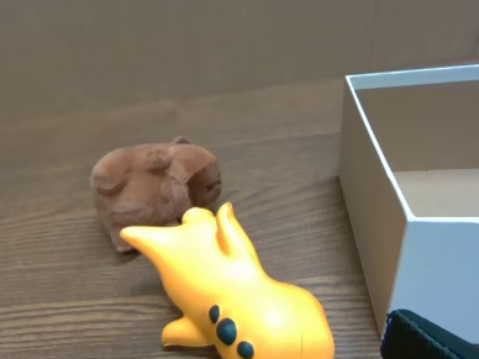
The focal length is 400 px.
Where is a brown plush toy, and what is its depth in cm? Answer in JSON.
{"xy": [157, 179], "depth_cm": 32.7}
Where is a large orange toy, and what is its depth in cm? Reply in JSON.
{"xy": [256, 316], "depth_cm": 20.4}
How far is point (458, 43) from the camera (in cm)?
56.0
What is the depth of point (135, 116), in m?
0.580
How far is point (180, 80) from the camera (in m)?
0.600
